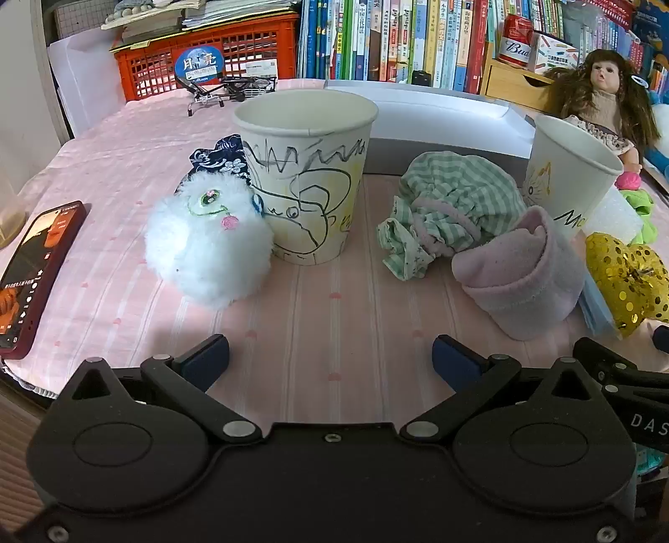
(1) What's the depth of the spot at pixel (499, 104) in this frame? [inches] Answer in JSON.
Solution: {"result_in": 15.9}
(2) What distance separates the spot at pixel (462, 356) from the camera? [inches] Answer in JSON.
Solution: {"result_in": 4.3}
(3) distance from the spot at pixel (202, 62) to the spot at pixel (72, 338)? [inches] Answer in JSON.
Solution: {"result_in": 21.5}
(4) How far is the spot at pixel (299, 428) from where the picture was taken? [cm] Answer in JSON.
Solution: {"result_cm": 6.1}
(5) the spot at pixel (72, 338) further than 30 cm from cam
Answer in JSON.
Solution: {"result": false}
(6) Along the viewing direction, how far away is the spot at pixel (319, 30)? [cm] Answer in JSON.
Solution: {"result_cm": 45.5}
